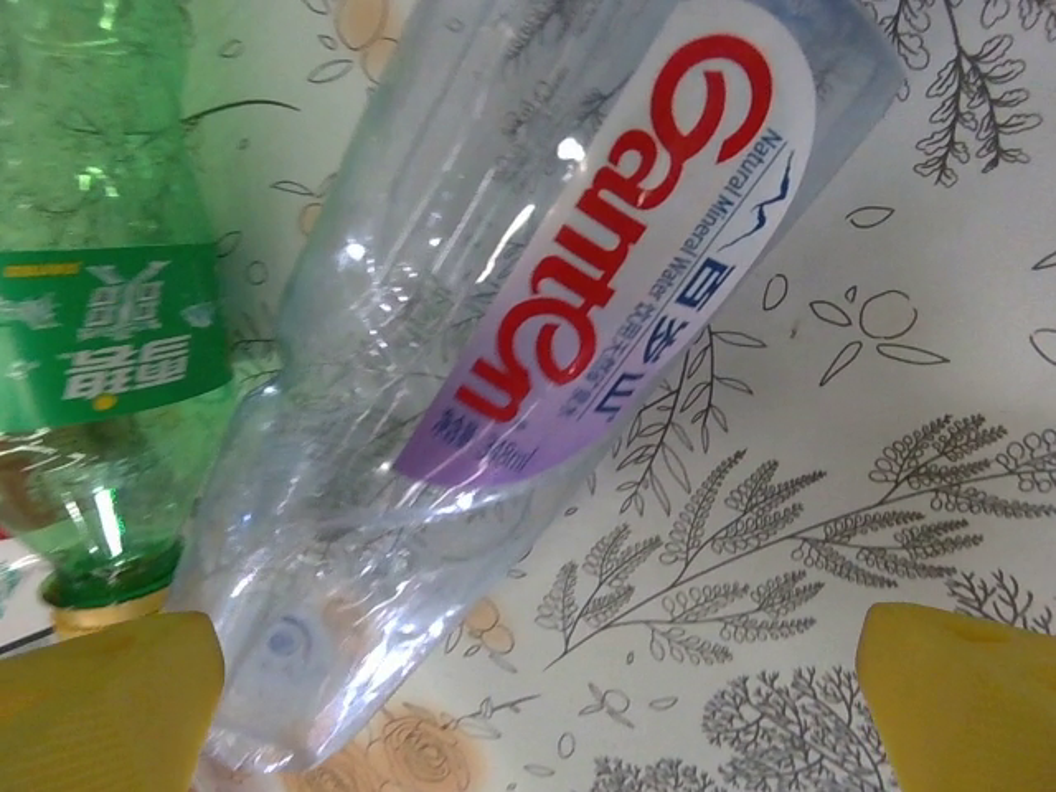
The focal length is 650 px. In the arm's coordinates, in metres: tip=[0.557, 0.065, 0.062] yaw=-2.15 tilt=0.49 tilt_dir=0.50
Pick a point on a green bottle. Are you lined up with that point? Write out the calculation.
Green bottle: pixel (108, 330)
Where the gripper would land: (626, 528)
Error right in the image ≈ -0.085 m
Error up in the image ≈ 0.042 m
Image right, in the arm's axes = (cos(yaw), sin(yaw)) = (cos(-2.15), sin(-2.15)) = (-0.547, -0.837)
Image up, in the arm's axes = (-sin(yaw), cos(yaw)) = (0.837, -0.547)
Move = error right * image right + error up * image up = -0.085 * (-0.547, -0.837) + 0.042 * (0.837, -0.547) = (0.082, 0.048) m
Goal = tip + move = (0.557, 0.065) + (0.082, 0.048) = (0.639, 0.113) m
Distance to move = sqrt(0.082^2 + 0.048^2) = 0.095 m
Lined up (within 0.02 m)? 0.095 >= 0.02, so no
